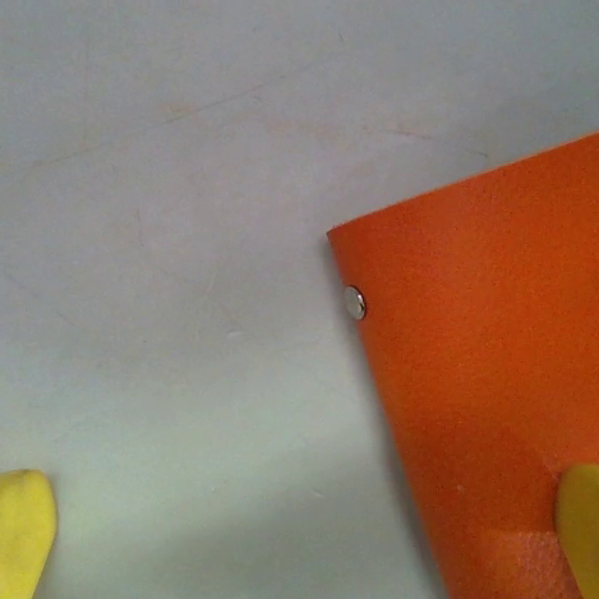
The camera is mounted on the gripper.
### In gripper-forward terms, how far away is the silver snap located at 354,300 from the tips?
Around 1.5 centimeters forward.

